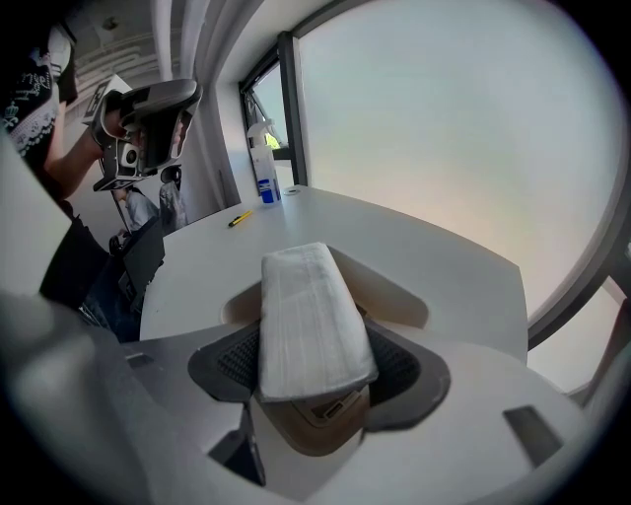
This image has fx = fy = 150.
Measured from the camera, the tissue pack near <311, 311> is 8 cm away.
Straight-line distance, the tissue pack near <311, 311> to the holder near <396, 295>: 8 cm.
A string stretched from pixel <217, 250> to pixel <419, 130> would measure 79 cm.
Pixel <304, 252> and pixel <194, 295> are 21 cm apart.
